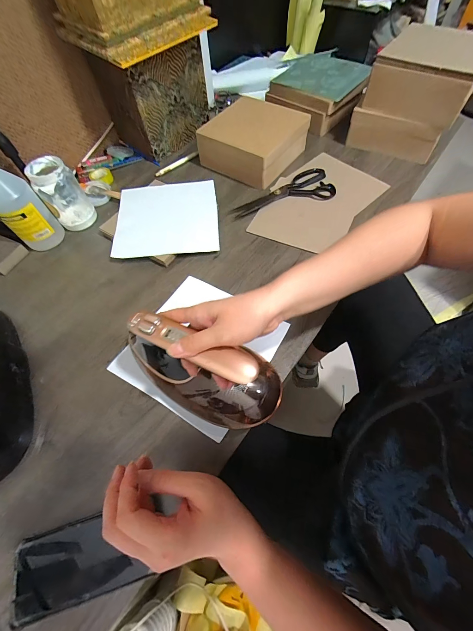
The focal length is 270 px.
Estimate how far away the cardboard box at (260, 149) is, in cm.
63.6
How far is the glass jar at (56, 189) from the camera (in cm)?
55.9
